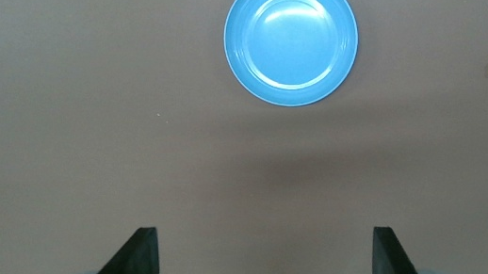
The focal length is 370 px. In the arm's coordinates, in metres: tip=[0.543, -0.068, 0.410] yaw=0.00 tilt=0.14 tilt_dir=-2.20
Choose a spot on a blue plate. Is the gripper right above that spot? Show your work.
Blue plate: at (291, 29)
Going straight down, the gripper lands at: (304, 84)
Error right in the picture ≈ -0.019 m
Error up in the picture ≈ 0.082 m
Picture right, in the arm's axes = (cos(yaw), sin(yaw)) = (cos(0.00), sin(0.00)) = (1.000, 0.000)
Picture up, in the arm's axes = (-sin(yaw), cos(yaw)) = (0.000, 1.000)
Move = error right × picture right + error up × picture up = -0.019 × (1.000, 0.000) + 0.082 × (0.000, 1.000) = (-0.019, 0.082) m
Target = tip + move = (0.543, -0.068) + (-0.019, 0.082) = (0.524, 0.014) m
Distance to move = √((-0.019)² + 0.082²) = 0.084 m
Lined up (within 0.02 m)? 0.084 ≥ 0.02, so no
